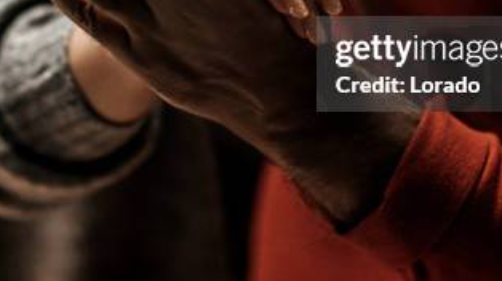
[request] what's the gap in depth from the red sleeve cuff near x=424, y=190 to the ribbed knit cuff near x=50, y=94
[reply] about 140 mm
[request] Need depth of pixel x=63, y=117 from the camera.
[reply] about 1051 mm
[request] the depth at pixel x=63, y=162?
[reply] about 1077 mm
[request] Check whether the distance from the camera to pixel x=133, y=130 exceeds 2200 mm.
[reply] no
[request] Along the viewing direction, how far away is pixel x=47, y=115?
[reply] about 1053 mm
